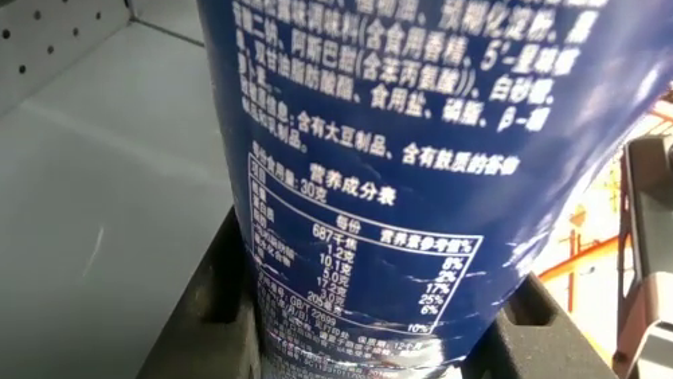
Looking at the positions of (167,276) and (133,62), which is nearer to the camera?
(167,276)

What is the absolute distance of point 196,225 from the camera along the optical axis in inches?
9.36

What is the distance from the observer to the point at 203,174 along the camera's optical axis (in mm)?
261

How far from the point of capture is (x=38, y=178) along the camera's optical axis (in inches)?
9.27

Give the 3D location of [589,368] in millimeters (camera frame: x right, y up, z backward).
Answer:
(44, -31, -76)

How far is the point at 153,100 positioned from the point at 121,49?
0.199 feet

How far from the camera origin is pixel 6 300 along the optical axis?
0.191 meters

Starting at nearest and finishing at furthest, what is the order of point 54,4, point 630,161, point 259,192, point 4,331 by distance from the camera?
point 259,192, point 4,331, point 54,4, point 630,161

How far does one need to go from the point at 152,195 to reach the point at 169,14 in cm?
18.2

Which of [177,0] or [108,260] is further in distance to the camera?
[177,0]

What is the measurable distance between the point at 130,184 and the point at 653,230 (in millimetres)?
462

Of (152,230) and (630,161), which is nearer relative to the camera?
(152,230)

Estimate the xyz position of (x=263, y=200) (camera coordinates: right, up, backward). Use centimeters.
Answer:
(-1.0, -0.2, -6.2)

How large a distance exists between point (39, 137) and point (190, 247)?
12.0 cm

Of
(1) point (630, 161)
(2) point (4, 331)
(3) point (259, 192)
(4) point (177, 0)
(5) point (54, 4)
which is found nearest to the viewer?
(3) point (259, 192)

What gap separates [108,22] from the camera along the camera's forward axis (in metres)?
0.318

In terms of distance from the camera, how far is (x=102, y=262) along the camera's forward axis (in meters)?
0.212

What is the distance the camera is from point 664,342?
0.359 meters

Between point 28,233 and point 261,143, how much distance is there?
217mm

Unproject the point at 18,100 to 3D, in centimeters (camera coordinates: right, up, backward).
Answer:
(-19.8, 5.6, -26.5)

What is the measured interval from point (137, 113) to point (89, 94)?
36mm

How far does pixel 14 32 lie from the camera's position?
0.830 feet

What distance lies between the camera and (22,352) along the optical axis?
0.179 metres
